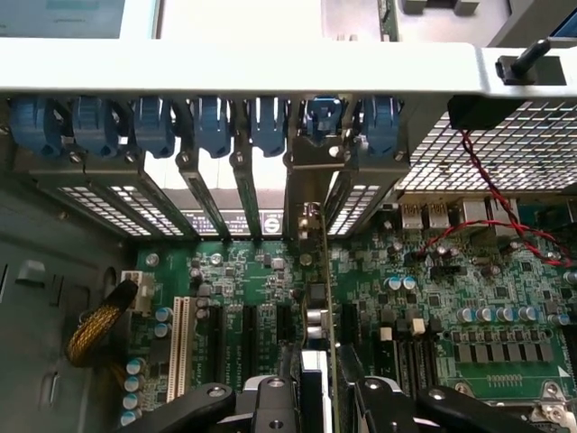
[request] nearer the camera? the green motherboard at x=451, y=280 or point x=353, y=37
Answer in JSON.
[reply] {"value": "green motherboard at x=451, y=280"}
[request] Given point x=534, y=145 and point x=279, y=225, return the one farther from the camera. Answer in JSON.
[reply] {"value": "point x=279, y=225"}
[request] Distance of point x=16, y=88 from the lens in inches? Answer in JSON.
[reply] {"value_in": 3.6}
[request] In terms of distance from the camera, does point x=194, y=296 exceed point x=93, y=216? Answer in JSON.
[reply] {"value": true}
